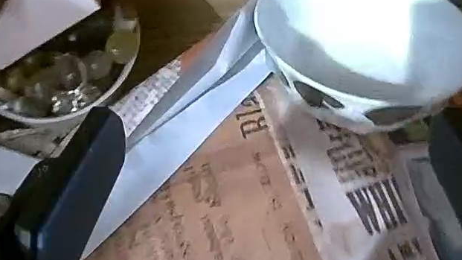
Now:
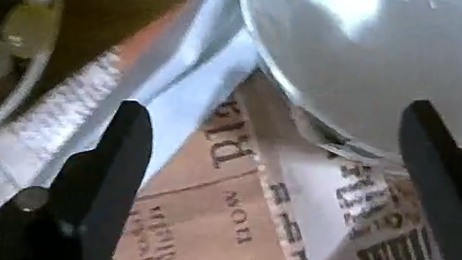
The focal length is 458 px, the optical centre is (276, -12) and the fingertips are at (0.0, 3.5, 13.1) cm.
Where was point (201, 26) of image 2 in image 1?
[230, 45]
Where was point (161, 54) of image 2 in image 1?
[207, 61]
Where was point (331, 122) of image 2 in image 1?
[323, 106]
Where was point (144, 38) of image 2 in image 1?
[196, 50]
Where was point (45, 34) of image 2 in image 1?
[133, 49]
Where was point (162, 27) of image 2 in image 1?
[206, 44]
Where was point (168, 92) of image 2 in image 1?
[210, 91]
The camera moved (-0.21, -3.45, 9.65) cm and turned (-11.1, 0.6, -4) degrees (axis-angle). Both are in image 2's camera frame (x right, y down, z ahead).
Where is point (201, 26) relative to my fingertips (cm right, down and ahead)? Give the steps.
Match in image 1: (230, 45)
Lens distortion: small
With the camera's turn undone = (230, 45) rotated by (11.1, -0.6, 4) degrees = (225, -47)
Parallax in y = -47 - 26 = -73 px
Pixels from centre = -47 - (-12) = -35 px
Depth = (focal length · move down - pixels from centre · move ahead) / parallax = (458 · (-3.45) - (-35) · 9.65) / (-73) = (-1580.1 - (-337.75)) / (-73) = -1242.35 / (-73) = 17.0 cm
Right of the camera = (x - centre x) · depth / focal length = (201 - 276) · 17.0 / 458 = -2.8 cm
Down from the camera = (y - centre y) · depth / focal length = (26 - (-12)) · 17.0 / 458 = 1.4 cm
From the fingertips = (right, down, depth) - fingertips = (-2.8, 1.4, 17.0) - (0.0, 3.5, 13.1) = (-2.8, -2.1, 3.9) cm
Between the fingers? no
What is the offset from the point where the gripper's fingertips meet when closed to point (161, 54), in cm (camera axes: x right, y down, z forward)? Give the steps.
Match in image 1: (207, 61)
Lens distortion: small
With the camera's turn undone = (207, 61) rotated by (11.1, -0.6, 4) degrees = (201, -33)
Parallax in y = -33 - 54 = -87 px
Pixels from centre = -33 - (-12) = -21 px
Depth = (focal length · move down - pixels from centre · move ahead) / parallax = (458 · (-3.45) - (-21) · 9.65) / (-87) = (-1580.1 - (-202.65)) / (-87) = -1377.45 / (-87) = 15.8 cm
Right of the camera = (x - centre x) · depth / focal length = (161 - 276) · 15.8 / 458 = -4.0 cm
Down from the camera = (y - centre y) · depth / focal length = (54 - (-12)) · 15.8 / 458 = 2.3 cm
From the fingertips = (right, down, depth) - fingertips = (-4.0, 2.3, 15.8) - (0.0, 3.5, 13.1) = (-4.0, -1.2, 2.7) cm
Between the fingers? no
